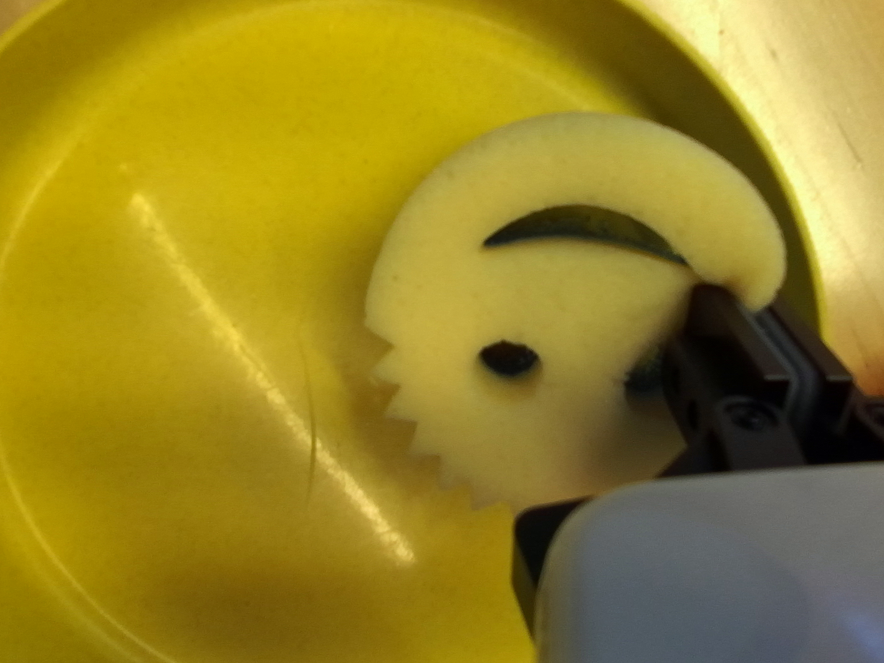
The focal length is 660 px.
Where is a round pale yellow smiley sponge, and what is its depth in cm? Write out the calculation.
Location: (567, 289)
Opposite edges: (448, 480), (664, 126)
Span in the image = √((664 − 448)² + (480 − 126)²) = 415 px
Real span ≈ 9.9 cm
Distance = focal length × real span ÷ span in the image = 660 × 9.9 ÷ 415 = 15.7 cm
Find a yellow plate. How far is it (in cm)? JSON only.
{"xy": [156, 364], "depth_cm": 18.9}
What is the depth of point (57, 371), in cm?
18.6
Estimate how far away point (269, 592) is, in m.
0.20
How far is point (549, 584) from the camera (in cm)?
7.4
